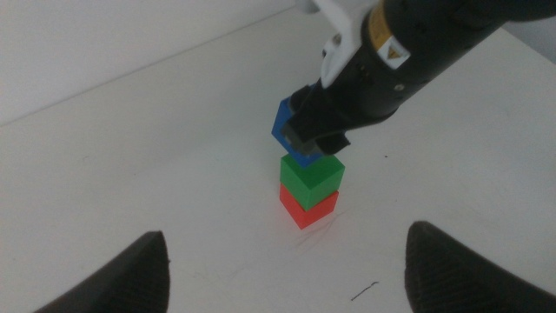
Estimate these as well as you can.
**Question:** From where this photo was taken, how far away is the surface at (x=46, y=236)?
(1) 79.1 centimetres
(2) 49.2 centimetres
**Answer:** 2

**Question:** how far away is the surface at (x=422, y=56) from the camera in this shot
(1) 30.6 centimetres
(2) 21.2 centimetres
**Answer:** 2

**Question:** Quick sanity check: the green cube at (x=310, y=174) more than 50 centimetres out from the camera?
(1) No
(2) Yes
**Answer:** 1

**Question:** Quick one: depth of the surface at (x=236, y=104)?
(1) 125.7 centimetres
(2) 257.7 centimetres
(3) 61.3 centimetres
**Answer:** 3

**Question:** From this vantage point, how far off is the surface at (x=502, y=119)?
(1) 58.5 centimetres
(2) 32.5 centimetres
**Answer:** 1

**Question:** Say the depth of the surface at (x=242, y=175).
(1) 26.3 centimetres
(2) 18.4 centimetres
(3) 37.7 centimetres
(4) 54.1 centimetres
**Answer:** 4

